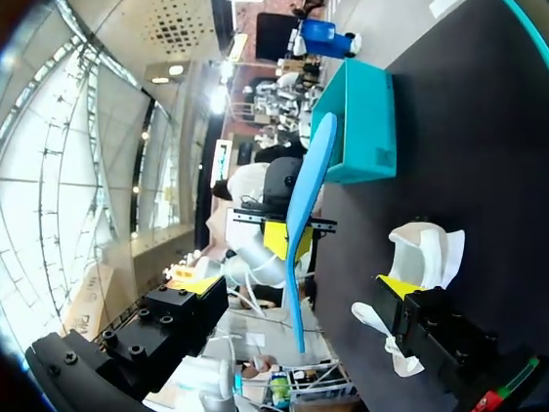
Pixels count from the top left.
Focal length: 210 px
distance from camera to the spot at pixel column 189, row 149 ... 629.0cm
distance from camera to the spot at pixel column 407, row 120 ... 36.6cm
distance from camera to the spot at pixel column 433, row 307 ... 5.8cm
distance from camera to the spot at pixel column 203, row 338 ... 7.5cm
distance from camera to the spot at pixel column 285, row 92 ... 394.4cm
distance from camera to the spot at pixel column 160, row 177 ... 605.7cm
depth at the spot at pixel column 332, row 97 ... 61.5cm
